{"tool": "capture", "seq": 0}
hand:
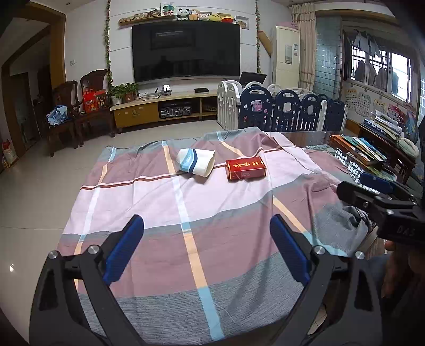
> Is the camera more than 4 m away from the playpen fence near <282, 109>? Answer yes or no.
no
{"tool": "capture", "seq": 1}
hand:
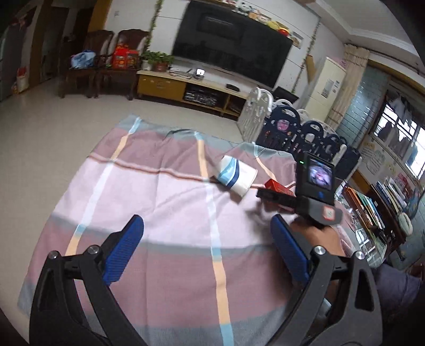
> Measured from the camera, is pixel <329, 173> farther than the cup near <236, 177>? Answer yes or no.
no
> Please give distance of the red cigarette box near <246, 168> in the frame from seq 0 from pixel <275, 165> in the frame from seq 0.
about 0.11 m
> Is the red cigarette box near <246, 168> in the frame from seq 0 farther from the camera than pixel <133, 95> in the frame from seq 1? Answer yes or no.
no
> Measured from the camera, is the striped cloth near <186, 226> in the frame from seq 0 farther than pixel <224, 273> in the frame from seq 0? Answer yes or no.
yes
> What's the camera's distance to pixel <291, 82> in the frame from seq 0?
about 2.19 m
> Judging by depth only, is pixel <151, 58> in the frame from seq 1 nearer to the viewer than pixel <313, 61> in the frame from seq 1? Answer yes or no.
yes
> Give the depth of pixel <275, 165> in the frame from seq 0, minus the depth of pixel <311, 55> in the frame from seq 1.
-1.44 m
